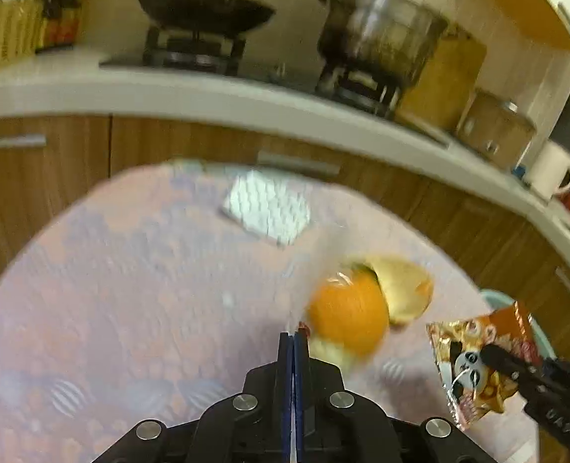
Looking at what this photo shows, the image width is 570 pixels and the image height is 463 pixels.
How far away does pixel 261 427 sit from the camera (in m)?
0.067

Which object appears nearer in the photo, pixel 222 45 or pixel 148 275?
pixel 148 275

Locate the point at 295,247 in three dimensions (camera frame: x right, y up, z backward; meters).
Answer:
(0.011, -0.017, -0.326)

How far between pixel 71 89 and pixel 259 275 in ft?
1.186

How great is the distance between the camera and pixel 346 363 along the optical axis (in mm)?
187

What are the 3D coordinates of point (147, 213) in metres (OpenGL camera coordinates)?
(-0.141, 0.021, -0.292)

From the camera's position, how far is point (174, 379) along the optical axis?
179 millimetres

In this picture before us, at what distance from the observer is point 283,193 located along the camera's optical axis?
345mm

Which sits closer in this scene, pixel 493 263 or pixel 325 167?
pixel 325 167

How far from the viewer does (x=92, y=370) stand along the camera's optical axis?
159 mm

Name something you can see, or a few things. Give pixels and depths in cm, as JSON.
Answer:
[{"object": "packet", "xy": [478, 339], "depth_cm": 19.1}]

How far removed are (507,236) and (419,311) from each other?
0.773m

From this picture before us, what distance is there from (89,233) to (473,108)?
1.177 metres

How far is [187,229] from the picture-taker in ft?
0.966

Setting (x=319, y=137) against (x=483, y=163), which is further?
(x=483, y=163)

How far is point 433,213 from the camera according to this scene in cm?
64.9

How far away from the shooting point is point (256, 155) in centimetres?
46.6

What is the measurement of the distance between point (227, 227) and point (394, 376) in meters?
0.219
